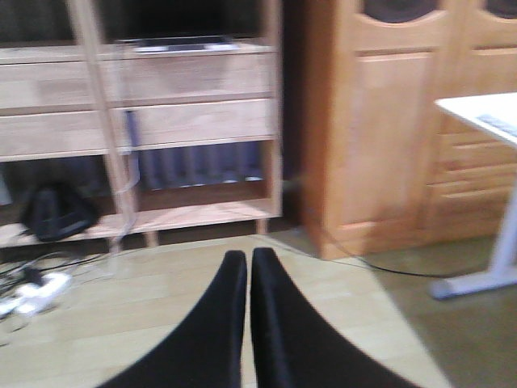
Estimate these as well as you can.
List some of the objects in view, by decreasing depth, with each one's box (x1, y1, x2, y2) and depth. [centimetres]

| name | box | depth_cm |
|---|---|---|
| wooden cabinet | [302, 0, 517, 258] | 138.3 |
| white power strip | [14, 272, 72, 317] | 135.5 |
| wooden shelf unit | [0, 0, 281, 243] | 126.3 |
| white desk | [430, 93, 517, 299] | 97.7 |

